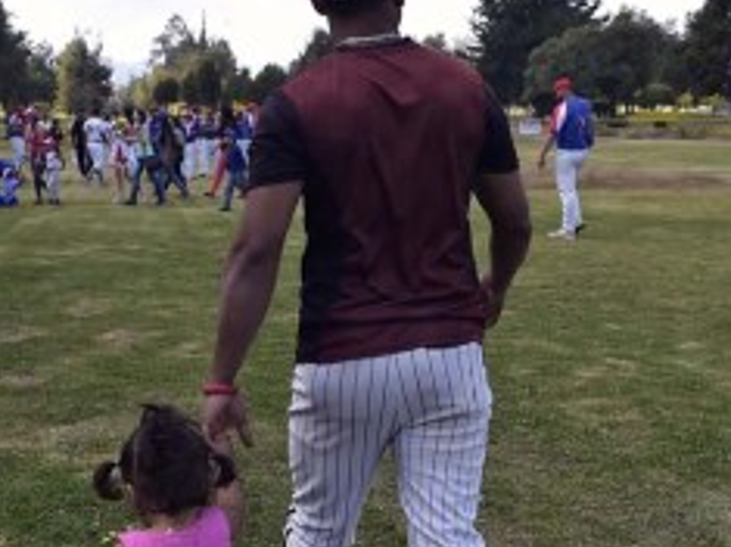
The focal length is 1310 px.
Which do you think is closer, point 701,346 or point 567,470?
point 567,470

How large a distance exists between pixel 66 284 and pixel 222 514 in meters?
10.9

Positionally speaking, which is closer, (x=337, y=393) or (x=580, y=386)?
(x=337, y=393)

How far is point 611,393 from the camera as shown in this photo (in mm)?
8333

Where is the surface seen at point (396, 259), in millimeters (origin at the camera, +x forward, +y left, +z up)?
(3376, -82, 34)

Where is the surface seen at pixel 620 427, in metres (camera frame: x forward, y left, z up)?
(7.43, -1.47, -0.89)

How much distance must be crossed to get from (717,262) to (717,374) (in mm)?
6577

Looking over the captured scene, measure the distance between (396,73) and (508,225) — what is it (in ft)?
1.92

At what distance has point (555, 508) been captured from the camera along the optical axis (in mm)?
5971

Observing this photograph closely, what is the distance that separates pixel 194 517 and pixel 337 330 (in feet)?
2.04

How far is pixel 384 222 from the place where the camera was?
336 centimetres

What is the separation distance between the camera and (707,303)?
12.1 m

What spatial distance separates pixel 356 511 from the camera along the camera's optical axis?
11.9 ft

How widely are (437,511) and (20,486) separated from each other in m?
3.48

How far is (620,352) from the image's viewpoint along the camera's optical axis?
9670 millimetres

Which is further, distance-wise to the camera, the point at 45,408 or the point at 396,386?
the point at 45,408

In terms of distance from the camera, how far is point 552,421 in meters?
7.61

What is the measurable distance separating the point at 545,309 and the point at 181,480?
29.1 feet

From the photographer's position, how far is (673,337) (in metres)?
10.3

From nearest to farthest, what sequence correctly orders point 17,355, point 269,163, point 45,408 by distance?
point 269,163 < point 45,408 < point 17,355

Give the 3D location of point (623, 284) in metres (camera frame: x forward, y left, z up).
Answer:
(13.29, -2.65, -0.11)

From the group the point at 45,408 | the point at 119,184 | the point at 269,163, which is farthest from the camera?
the point at 119,184

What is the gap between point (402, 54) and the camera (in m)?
3.41
